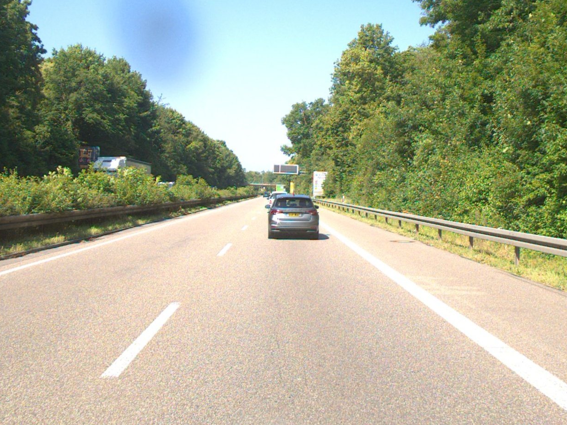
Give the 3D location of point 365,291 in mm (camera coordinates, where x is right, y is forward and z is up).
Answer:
(1279, 11619, -1180)

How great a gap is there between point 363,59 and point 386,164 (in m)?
30.5

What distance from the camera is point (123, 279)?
12.8m

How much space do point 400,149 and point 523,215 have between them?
2202 centimetres

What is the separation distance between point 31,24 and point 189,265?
223ft

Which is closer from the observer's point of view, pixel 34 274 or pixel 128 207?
pixel 34 274

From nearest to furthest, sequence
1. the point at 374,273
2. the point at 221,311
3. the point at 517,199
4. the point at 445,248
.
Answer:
the point at 221,311 < the point at 374,273 < the point at 445,248 < the point at 517,199

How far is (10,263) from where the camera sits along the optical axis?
49.5 ft

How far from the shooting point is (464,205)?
1094 inches

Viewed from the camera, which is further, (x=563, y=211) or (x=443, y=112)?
(x=443, y=112)

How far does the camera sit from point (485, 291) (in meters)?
11.6

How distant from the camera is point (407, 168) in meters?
43.5

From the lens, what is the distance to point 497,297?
1094 cm

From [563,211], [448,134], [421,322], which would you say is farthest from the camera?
[448,134]

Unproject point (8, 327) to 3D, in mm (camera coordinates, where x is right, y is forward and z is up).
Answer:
(-3083, 8423, -1230)

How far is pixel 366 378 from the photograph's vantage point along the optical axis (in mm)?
6215

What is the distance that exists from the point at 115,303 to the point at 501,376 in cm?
574

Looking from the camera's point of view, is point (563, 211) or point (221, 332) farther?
point (563, 211)

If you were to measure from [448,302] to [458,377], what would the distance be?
433 cm

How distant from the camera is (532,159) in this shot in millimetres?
22883

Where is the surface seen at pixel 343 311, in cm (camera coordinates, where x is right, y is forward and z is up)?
(78, 970, -123)

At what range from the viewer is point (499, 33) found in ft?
143

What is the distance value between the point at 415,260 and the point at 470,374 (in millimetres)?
10934
